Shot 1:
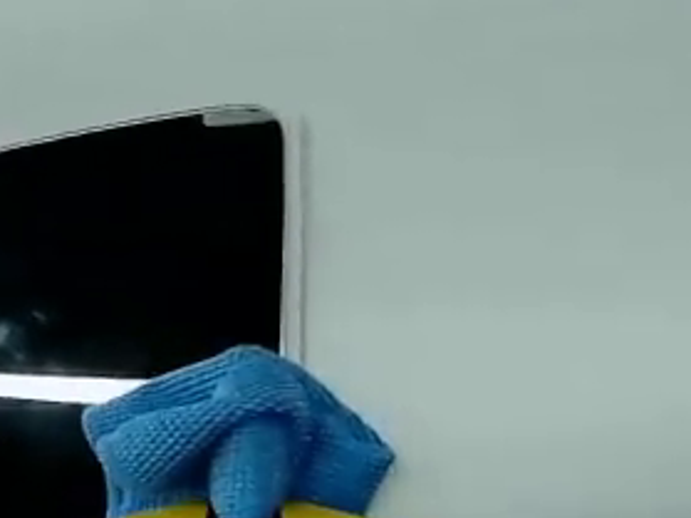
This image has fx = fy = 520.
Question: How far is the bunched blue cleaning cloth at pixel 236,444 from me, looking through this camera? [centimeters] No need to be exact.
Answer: 10 centimeters

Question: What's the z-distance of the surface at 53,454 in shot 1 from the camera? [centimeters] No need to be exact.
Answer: 13 centimeters

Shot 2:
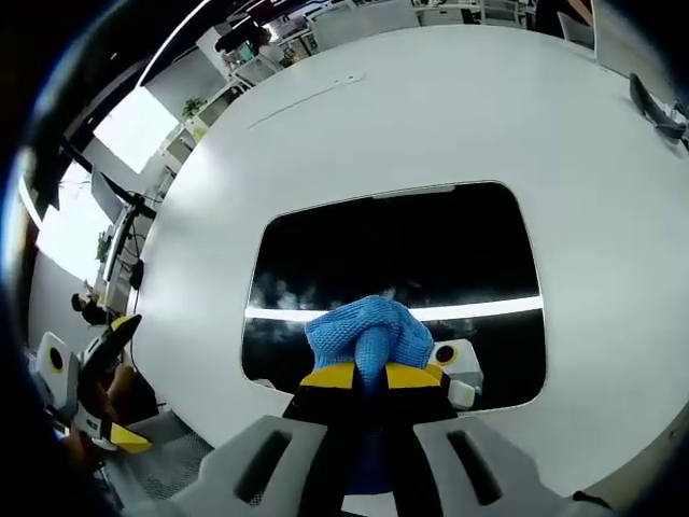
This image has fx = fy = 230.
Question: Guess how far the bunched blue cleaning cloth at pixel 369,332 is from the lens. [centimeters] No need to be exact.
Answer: 10 centimeters

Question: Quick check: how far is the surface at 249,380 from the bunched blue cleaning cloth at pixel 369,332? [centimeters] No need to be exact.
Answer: 13 centimeters

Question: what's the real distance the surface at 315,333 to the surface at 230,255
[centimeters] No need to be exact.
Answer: 19 centimeters

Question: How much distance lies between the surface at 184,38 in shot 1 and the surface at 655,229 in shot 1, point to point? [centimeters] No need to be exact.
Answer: 21 centimeters

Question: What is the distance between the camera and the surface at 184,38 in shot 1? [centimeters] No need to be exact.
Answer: 21 centimeters

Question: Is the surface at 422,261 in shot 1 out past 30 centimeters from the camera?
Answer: No

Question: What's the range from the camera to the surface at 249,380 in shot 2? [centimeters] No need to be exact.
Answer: 16 centimeters

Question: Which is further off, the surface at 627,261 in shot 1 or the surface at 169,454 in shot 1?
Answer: The surface at 627,261 in shot 1

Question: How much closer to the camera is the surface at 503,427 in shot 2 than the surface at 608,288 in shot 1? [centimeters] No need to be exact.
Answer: 6 centimeters

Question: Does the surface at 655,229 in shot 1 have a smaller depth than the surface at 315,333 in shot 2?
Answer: No

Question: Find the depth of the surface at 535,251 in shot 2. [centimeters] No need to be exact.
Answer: 12 centimeters

